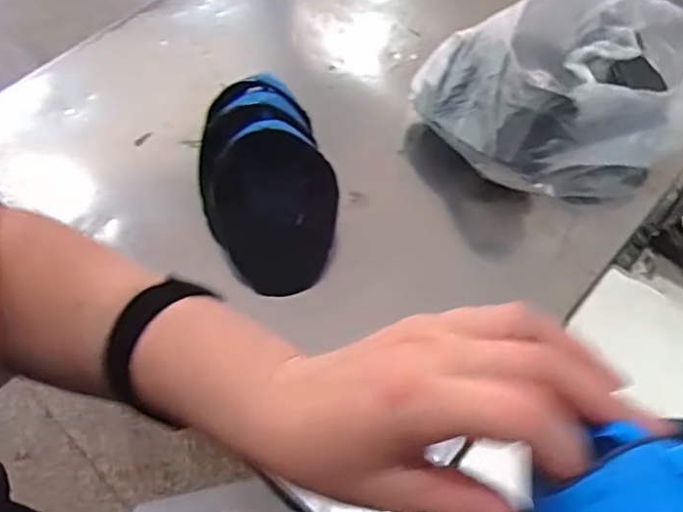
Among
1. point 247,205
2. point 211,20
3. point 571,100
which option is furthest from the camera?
point 211,20

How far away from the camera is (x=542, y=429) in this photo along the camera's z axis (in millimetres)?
225

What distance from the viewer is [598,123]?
74.7 cm

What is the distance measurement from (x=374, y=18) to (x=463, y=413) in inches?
35.62

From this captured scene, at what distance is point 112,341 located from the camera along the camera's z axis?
1.120 feet

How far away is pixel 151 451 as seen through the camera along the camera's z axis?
1.400 m

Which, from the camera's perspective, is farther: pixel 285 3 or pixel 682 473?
pixel 285 3

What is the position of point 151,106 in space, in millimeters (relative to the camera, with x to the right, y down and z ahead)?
(-266, -210, 906)

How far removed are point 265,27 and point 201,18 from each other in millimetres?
110

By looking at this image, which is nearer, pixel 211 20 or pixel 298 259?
pixel 298 259

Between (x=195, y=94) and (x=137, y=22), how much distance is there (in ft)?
0.762

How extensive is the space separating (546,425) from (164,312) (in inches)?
7.55

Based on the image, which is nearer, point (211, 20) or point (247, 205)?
point (247, 205)

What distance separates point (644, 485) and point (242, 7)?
99.5 cm

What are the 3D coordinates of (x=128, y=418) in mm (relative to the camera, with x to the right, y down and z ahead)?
(-472, 358, 1437)

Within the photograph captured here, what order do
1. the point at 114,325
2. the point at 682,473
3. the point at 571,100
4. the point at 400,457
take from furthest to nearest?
the point at 571,100, the point at 114,325, the point at 400,457, the point at 682,473

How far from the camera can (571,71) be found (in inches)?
33.85

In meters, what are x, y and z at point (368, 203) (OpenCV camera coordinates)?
(0.035, -0.068, 0.849)

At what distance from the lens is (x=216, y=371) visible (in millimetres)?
307

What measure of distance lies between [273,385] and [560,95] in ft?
1.785

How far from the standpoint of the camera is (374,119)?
1.028 metres

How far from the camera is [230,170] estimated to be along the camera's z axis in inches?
31.01

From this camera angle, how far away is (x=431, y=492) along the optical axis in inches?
10.22
